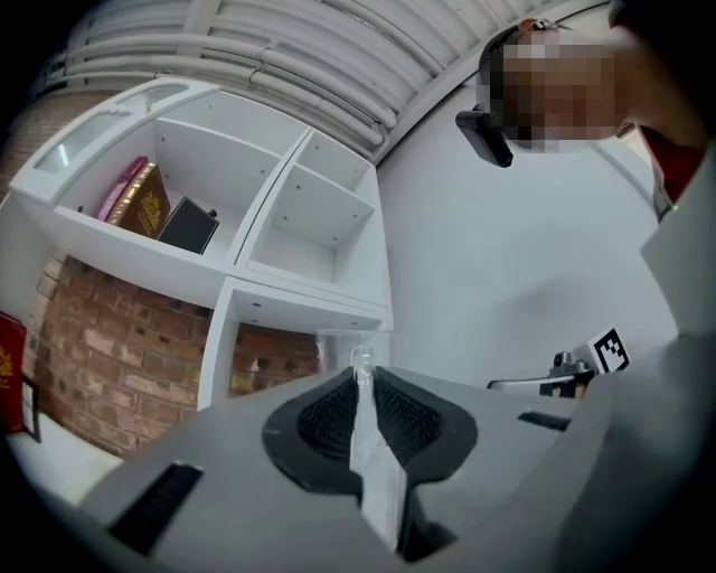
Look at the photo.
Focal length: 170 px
Seen from the camera, the surface at (215, 331) lies at a depth of 161 millimeters.
The distance from the surface at (322, 298) to the surface at (468, 373) is 513 millimeters.
In camera coordinates, the surface at (463, 198) has a depth of 629 millimeters.
